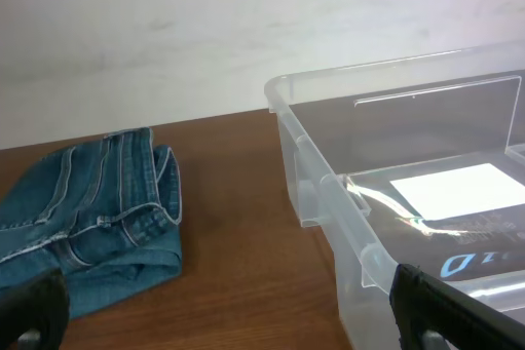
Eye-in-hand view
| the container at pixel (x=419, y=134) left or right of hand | Right. |
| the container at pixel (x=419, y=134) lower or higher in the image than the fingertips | Higher. |
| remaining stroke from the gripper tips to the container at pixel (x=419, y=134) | 300 mm. |
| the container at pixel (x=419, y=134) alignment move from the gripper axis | Right: 222 mm; down: 68 mm. |
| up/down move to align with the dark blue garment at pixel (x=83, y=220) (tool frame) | Down: 107 mm. |
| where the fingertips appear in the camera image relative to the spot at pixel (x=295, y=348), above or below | Above. |
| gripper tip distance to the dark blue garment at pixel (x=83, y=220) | 251 mm. |
